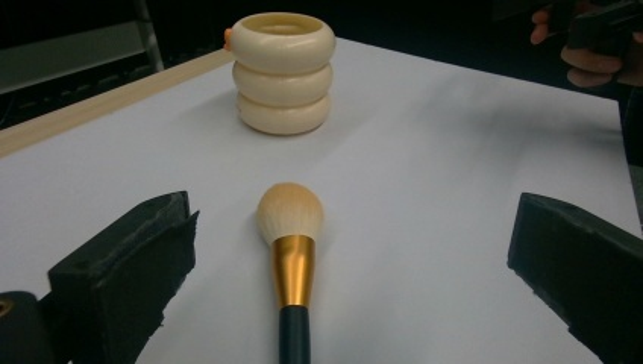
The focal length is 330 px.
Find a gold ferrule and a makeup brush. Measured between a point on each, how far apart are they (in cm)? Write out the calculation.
Gold ferrule: at (293, 246), depth ≈ 21.0 cm
Makeup brush: at (288, 210), depth ≈ 22.3 cm
Offset across the image ≈ 2.2 cm
Depth offset = 22.3 − 21.0 = 1.3 cm
Straight-line distance = √(offset across the image² + depth offset²) = √(2.2² + 1.3²) = 2.6 cm
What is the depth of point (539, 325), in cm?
20.3
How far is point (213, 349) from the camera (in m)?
0.182
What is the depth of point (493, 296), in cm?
21.7
